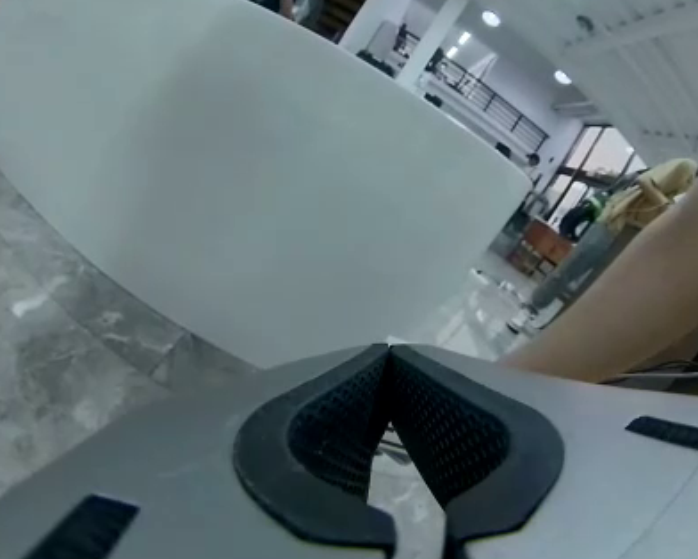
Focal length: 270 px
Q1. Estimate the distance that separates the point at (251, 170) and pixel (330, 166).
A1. ~4.5 inches

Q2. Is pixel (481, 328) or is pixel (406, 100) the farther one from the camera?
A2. pixel (481, 328)

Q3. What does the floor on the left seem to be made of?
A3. It seems to be made of polished stone or marble-look tile.

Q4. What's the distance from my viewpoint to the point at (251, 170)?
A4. ~14.0 inches

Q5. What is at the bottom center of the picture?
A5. It is a pair of black gripper fingers with their tips together.

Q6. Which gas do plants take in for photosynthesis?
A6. Plants take in carbon dioxide for photosynthesis.

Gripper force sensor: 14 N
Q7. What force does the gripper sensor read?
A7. The gripper force sensor reads 14 N.

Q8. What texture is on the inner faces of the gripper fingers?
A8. A fine grid of small bumps or holes

